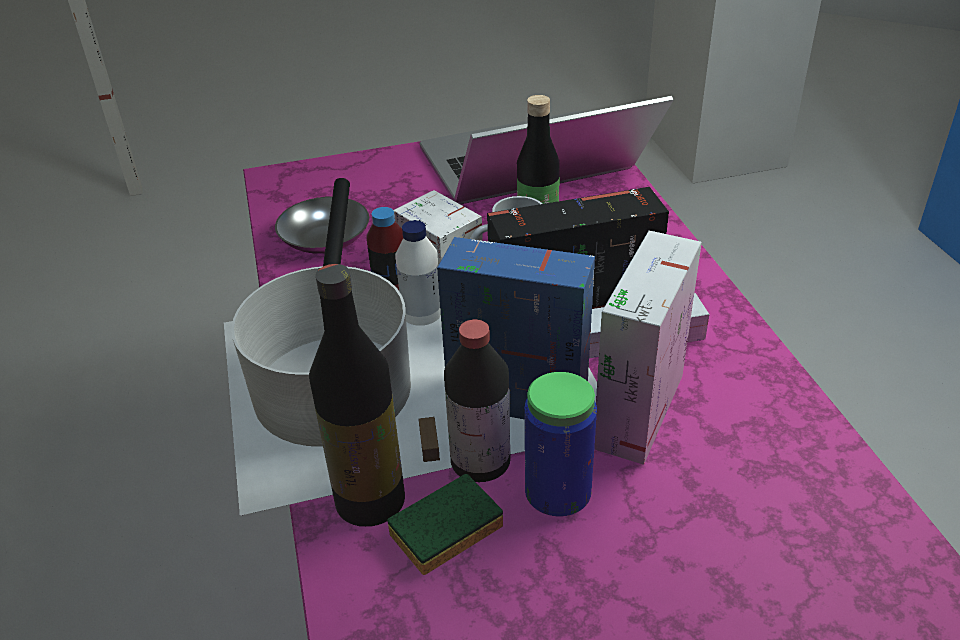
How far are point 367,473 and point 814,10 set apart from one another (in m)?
2.24

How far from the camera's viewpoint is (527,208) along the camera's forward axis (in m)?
1.14

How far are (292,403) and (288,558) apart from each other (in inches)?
35.08

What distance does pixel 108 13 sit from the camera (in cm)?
420.0

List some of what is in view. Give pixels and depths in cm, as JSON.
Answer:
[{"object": "laptop", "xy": [571, 137], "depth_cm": 135.1}, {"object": "box", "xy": [520, 308], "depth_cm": 96.9}]

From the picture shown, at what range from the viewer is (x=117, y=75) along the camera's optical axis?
3.65m

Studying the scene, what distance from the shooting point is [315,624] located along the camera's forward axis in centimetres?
87.0

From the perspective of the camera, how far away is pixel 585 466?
91.9 cm

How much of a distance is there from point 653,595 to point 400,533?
10.08 inches

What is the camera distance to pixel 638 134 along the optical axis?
1.41 metres

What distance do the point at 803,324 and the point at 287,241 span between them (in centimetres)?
147.5

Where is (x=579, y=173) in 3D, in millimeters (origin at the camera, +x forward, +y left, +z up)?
(1480, -162, 238)

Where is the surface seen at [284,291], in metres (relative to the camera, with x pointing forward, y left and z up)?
(1.127, 0.242, 0.035)

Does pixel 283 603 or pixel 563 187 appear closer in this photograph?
pixel 563 187

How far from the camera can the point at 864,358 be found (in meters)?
2.19

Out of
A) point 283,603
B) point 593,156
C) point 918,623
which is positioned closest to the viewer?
point 918,623

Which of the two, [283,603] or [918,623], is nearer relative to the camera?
[918,623]

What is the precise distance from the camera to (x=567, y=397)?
88.5cm
